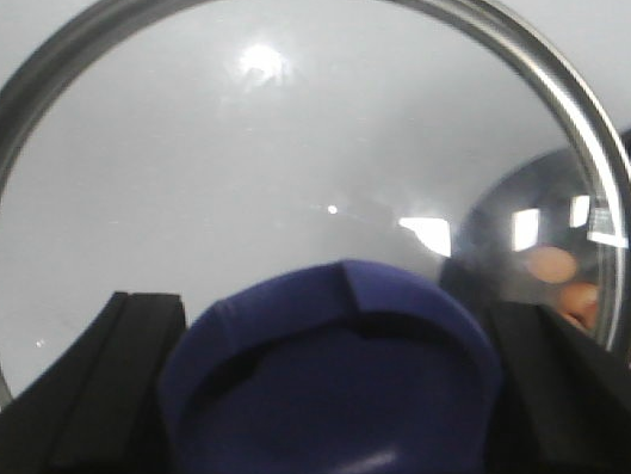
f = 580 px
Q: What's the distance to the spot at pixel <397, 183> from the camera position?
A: 29 cm
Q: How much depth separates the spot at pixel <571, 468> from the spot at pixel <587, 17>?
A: 21 cm
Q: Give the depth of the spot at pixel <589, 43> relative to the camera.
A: 29 cm
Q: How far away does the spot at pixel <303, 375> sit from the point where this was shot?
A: 8 cm
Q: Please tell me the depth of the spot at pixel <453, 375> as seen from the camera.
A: 8 cm
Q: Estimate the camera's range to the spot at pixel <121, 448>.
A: 8 cm
